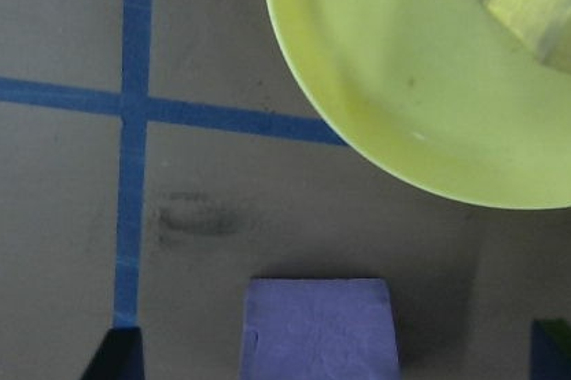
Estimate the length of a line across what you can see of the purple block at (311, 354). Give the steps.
Real size ~ 5.6 cm
Edge pixels: (242, 354), (395, 354)
Size in the image = 395 - 242 = 153 px
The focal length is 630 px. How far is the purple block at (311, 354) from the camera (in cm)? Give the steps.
Distance = focal length * real size / size in the image = 630 * 5.6 / 153 = 23.1 cm
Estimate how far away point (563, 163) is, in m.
0.23
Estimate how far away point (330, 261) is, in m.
0.27
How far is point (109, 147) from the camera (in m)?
0.25
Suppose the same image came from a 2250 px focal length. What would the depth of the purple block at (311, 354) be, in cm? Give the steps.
Distance = focal length * real size / size in the image = 2250 * 5.6 / 153 = 82.4 cm
